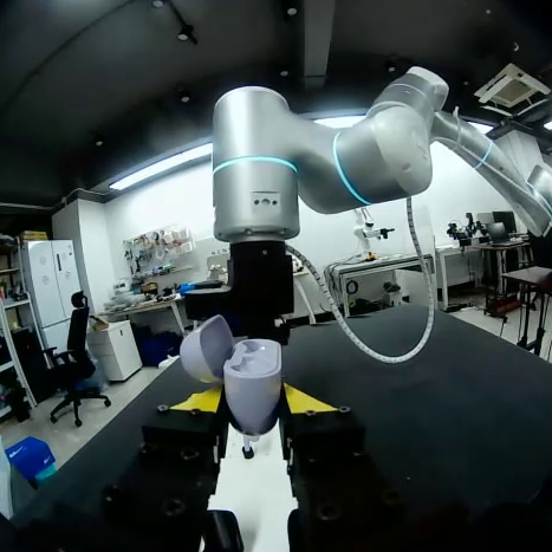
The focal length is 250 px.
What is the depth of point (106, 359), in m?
2.291
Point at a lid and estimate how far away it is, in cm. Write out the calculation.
Pixel: (207, 346)
Edges: (180, 349), (232, 349)
Apparent size = 232 - 180 = 52 px
Physical size: about 2.4 cm
Depth = focal length * physical size / apparent size = 250 * 2.4 / 52 = 11.5 cm
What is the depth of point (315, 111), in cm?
229.4
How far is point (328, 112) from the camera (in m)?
2.265
